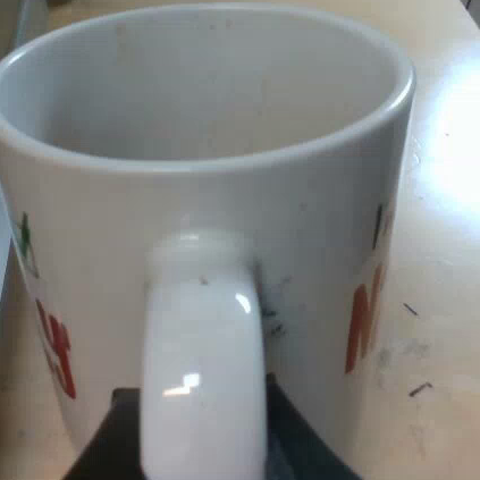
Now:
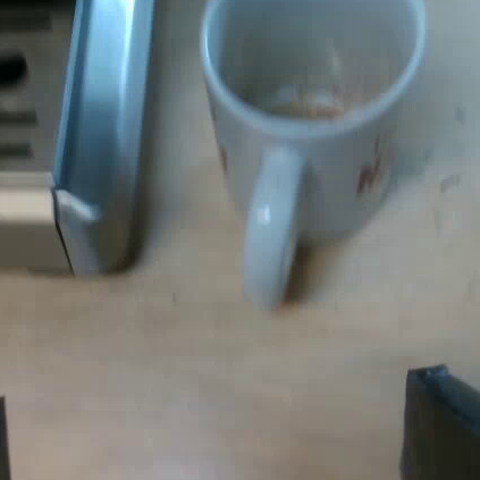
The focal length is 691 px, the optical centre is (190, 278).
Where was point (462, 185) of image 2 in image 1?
[439, 395]
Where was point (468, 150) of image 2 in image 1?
[434, 351]
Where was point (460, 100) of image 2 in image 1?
[407, 294]
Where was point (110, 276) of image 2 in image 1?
out of view
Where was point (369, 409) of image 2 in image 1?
out of view
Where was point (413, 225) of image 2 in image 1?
[389, 452]
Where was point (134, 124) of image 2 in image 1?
out of view
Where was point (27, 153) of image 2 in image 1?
out of view
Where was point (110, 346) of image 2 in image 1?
out of view
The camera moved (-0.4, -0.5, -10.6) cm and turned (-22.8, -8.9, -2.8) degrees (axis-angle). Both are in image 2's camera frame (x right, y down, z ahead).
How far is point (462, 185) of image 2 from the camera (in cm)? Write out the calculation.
Match in image 1: (439, 395)
Lens distortion: small
With the camera's turn undone = (439, 395) rotated by (22.8, 8.9, 2.8) degrees = (573, 130)
Parallax in x = 573 - 462 = 111 px
Pixels from centre = 573 - 190 = 383 px
Depth = (focal length × move right - pixels from centre × move ahead) / parallax = (691 × (-0.4) - 383 × (-10.6)) / 111 = (-276.4 - (-4059.8)) / 111 = 3783.4 / 111 = 34.1 cm
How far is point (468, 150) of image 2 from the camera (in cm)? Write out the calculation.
Match in image 1: (434, 351)
Lens distortion: small
With the camera's turn undone = (434, 351) rotated by (22.8, 8.9, 2.8) degrees = (579, 81)
Parallax in x = 579 - 468 = 111 px
Pixels from centre = 579 - 190 = 389 px
Depth = (focal length × move right - pixels from centre × move ahead) / parallax = (691 × (-0.4) - 389 × (-10.6)) / 111 = (-276.4 - (-4123.4)) / 111 = 3847 / 111 = 34.7 cm
